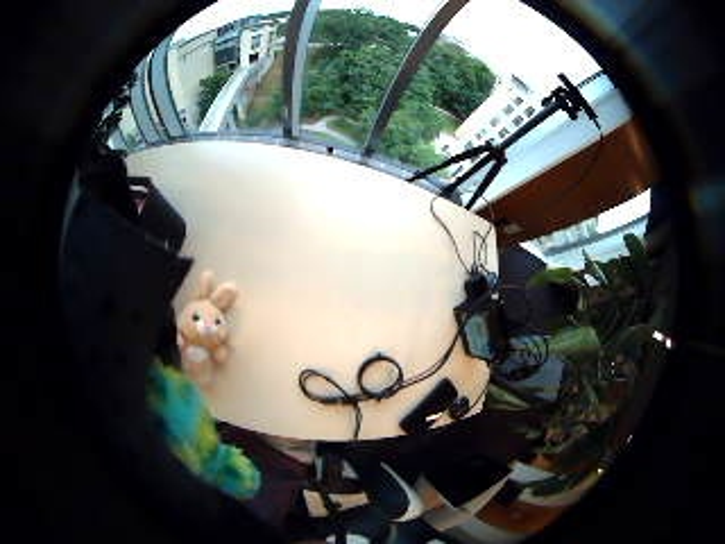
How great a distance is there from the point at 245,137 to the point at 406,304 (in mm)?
1266

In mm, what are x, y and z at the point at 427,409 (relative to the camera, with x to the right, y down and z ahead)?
(125, 310, 276)

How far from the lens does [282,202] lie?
0.296 meters

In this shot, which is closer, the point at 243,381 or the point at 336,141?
the point at 243,381

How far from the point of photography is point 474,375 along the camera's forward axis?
13.21 inches

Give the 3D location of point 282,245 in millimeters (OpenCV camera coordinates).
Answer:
(-151, -29, 282)

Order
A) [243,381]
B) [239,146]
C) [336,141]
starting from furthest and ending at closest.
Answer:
1. [336,141]
2. [239,146]
3. [243,381]

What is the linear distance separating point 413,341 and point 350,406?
0.573 ft

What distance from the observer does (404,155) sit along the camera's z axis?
937 mm

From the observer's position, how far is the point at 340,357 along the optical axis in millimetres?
271

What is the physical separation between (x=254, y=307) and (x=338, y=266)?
0.162m

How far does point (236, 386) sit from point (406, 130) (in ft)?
3.852

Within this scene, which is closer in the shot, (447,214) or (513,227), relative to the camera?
(447,214)

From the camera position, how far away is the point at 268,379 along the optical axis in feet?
0.742

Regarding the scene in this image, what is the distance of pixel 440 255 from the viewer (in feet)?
1.218

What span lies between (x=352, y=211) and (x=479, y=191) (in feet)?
1.478

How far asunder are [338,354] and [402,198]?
34.9cm

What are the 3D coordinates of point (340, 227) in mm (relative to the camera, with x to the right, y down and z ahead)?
(-51, -65, 319)

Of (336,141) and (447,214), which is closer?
(447,214)

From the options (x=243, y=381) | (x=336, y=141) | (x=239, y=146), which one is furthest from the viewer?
(x=336, y=141)

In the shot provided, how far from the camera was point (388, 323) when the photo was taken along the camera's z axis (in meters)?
0.307

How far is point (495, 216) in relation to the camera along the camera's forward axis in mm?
1007

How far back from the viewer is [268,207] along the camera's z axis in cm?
28.7
